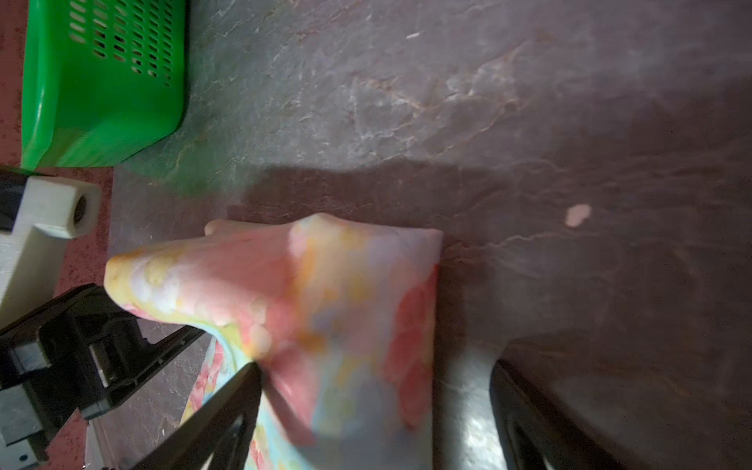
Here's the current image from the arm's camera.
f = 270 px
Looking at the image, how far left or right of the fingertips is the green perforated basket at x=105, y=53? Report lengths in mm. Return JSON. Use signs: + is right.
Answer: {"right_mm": -211}
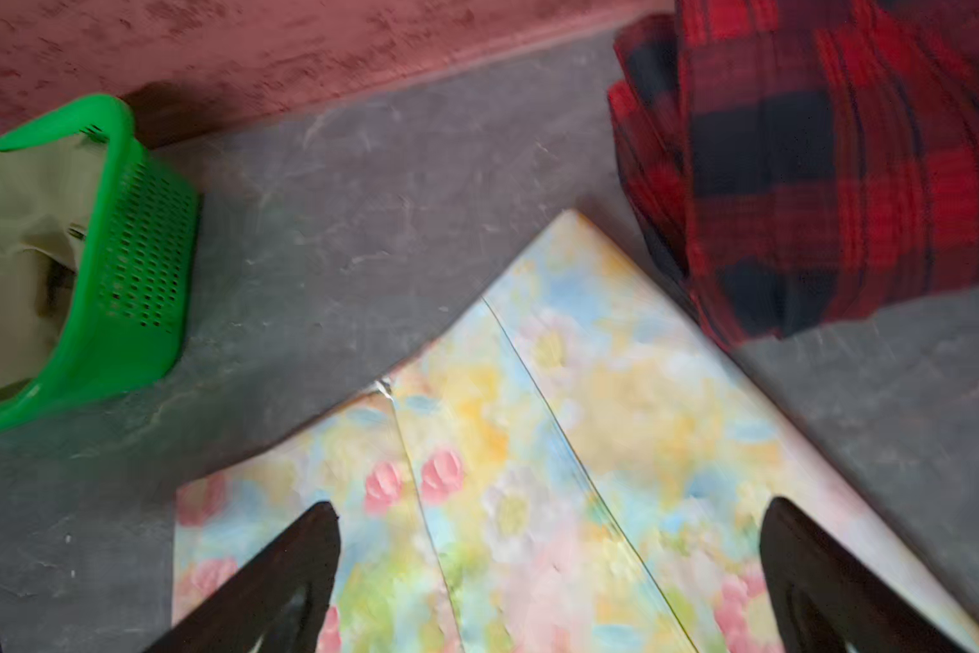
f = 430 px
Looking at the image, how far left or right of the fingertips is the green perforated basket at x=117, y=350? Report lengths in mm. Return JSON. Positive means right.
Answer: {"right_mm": -329}
